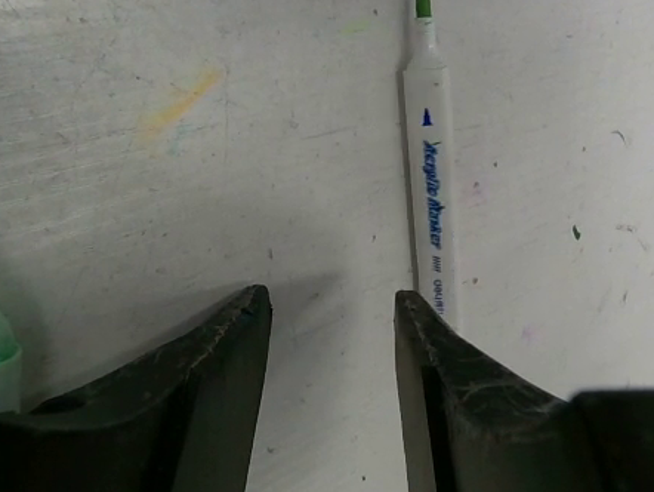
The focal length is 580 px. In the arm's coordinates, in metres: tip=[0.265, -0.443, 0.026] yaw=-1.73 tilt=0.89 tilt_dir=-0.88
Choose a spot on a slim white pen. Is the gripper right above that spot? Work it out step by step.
Slim white pen: at (426, 86)
Going straight down, the gripper lands at: (298, 288)
Gap right in the picture ≈ 0.040 m
Gap up in the picture ≈ 0.053 m
Picture right, in the arm's axes = (cos(yaw), sin(yaw)) = (cos(-1.73), sin(-1.73)) = (-0.159, -0.987)
Picture up, in the arm's axes = (-sin(yaw), cos(yaw)) = (0.987, -0.159)
Move = gap right × picture right + gap up × picture up = 0.040 × (-0.159, -0.987) + 0.053 × (0.987, -0.159) = (0.046, -0.048) m
Target = tip + move = (0.265, -0.443) + (0.046, -0.048) = (0.311, -0.491) m
Length of the move = √(0.046² + (-0.048)²) = 0.066 m
Lined up (within 0.02 m)? 0.066 ≥ 0.02, so no
